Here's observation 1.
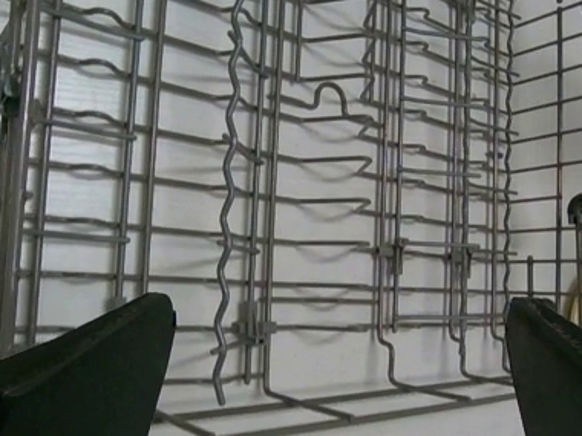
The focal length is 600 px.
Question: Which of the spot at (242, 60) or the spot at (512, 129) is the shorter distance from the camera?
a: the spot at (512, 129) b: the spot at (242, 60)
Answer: b

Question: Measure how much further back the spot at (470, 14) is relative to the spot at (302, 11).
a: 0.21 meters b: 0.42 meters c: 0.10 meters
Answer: c

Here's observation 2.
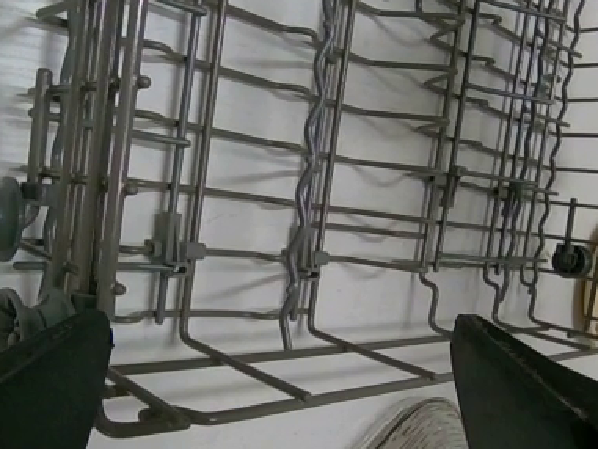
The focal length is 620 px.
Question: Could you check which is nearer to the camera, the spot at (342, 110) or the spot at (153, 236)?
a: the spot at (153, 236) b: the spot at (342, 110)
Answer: a

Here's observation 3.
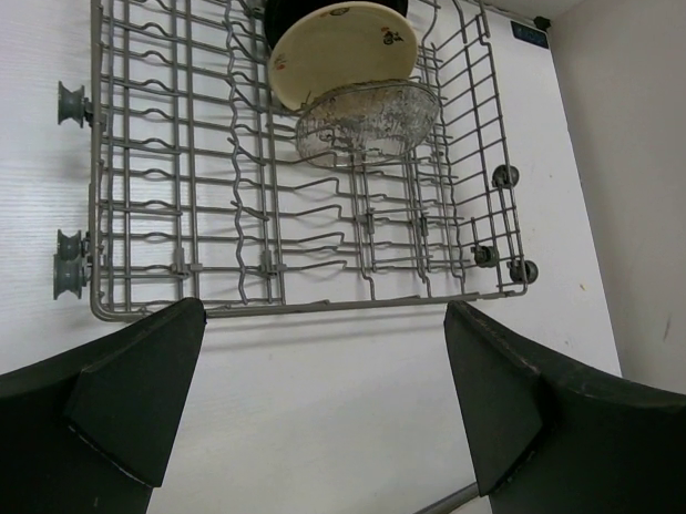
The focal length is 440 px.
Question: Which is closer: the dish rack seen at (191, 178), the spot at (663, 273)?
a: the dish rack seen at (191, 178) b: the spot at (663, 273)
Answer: a

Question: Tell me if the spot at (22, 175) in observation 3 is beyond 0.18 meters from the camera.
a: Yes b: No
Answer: a

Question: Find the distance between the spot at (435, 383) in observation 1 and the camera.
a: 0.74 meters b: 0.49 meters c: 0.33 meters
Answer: b

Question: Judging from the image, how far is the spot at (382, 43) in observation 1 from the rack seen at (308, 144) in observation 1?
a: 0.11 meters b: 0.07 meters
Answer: a

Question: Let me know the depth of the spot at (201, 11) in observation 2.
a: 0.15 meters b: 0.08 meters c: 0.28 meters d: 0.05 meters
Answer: c

